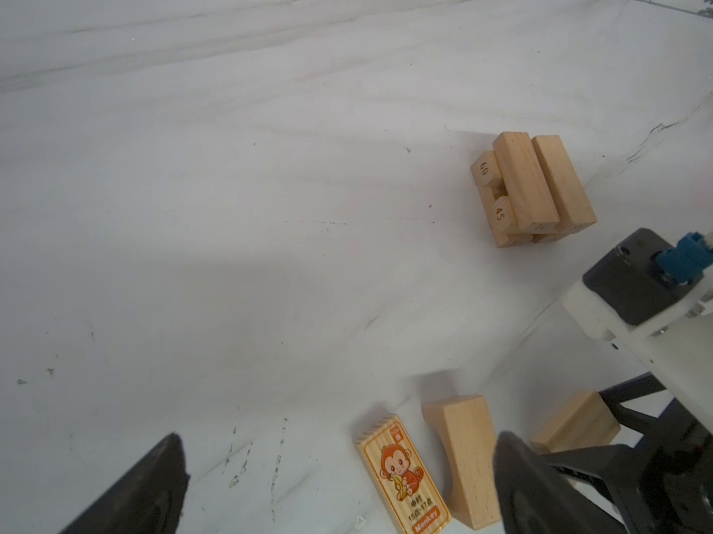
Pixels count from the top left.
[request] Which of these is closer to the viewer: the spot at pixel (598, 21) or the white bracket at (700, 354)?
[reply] The white bracket at (700, 354)
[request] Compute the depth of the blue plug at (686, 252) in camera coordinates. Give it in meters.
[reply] 0.150 meters
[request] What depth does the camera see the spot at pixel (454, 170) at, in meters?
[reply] 0.302 meters
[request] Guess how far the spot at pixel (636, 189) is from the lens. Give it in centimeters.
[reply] 35.7 centimeters
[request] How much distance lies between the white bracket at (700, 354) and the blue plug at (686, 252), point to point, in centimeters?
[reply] 4.2 centimeters
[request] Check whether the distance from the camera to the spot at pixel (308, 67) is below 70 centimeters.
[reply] Yes
